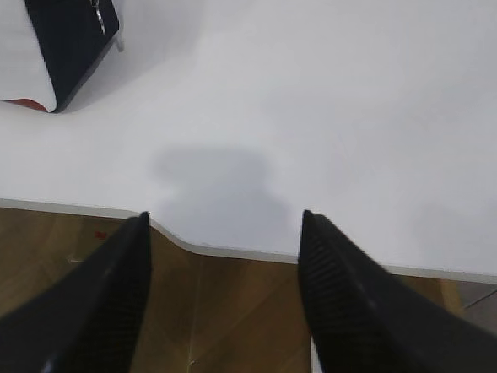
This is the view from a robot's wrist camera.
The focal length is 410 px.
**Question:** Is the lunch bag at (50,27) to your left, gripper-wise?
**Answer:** yep

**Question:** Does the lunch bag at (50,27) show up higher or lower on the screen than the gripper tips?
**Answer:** higher

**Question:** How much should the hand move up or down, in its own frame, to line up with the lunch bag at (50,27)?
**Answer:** up by 27 mm

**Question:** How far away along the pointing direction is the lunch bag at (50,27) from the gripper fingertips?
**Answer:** roughly 258 mm

